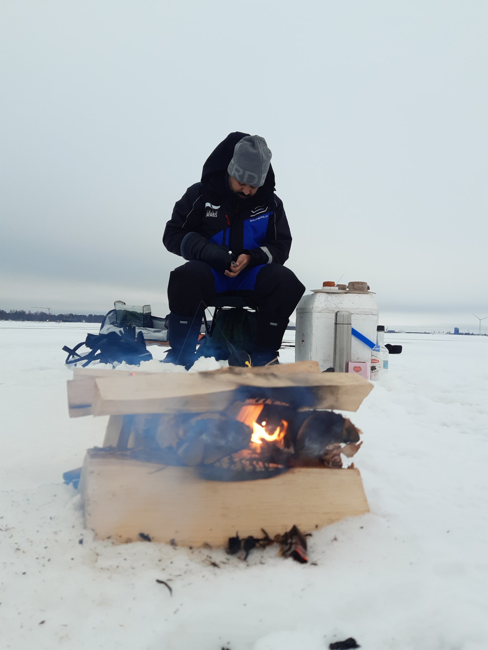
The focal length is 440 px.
Input: Given 4 m, is the black winter boot at (183, 339) nearer the camera than that? Answer yes or no.
Output: Yes
Input: Report the depth value at the black glove at (206, 252). No need to be exact. Use a full sentence.
Output: The black glove at (206, 252) is at a depth of 1.8 m.
Input: I'm checking: the black backpack at (112, 348) further than 1 m from the camera? Answer yes or no.
Output: Yes
Input: So how far away from us is the white plastic barrel at (323, 324) in this picture? No need to be exact. Use a full sentence.
Output: The white plastic barrel at (323, 324) sits 2.5 m from the camera.
Input: Guess how far the metal thermos at (341, 341) is from the lens. No need to be exact. Use a full sentence.
Output: Along the camera's viewing axis, the metal thermos at (341, 341) is 2.4 m out.
Input: Depth of the surface at (391, 545) from the viewer? No need to be exact. Use a full sentence.
Output: The camera is separated from the surface at (391, 545) by 1.0 m.
